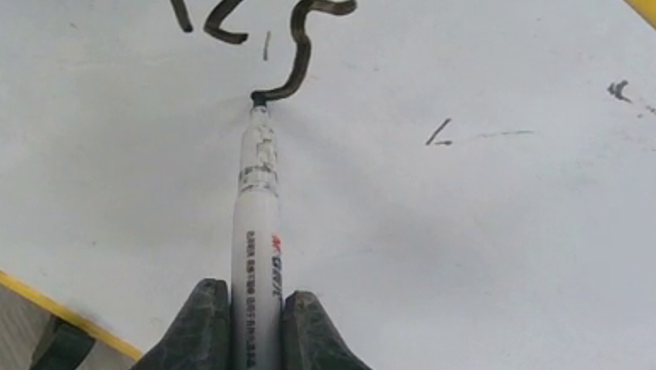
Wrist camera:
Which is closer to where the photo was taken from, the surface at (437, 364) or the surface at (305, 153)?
The surface at (305, 153).
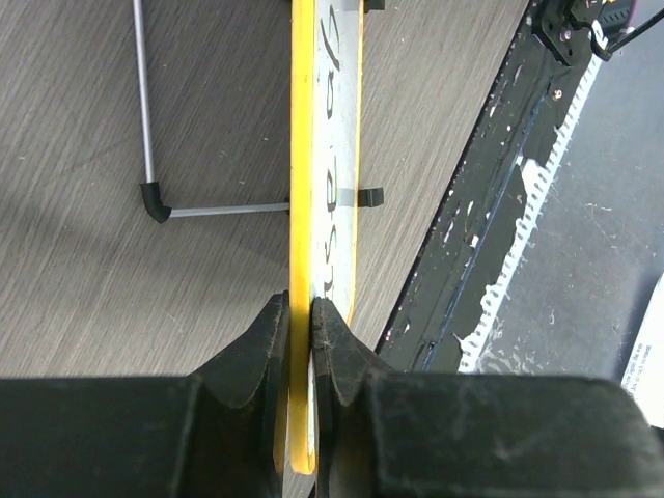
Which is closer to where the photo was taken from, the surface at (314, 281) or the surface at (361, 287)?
The surface at (314, 281).
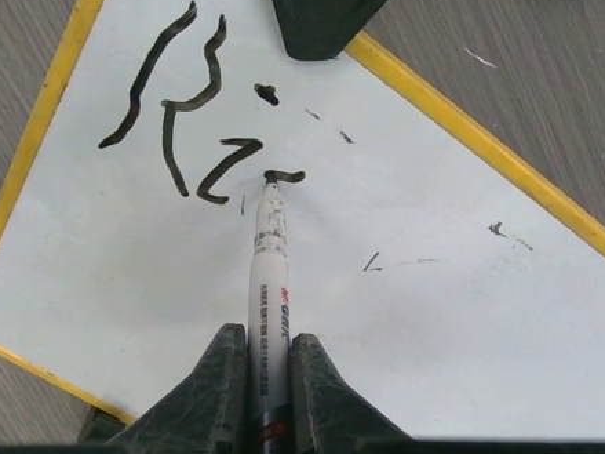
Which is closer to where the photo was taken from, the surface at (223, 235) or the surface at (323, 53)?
The surface at (323, 53).
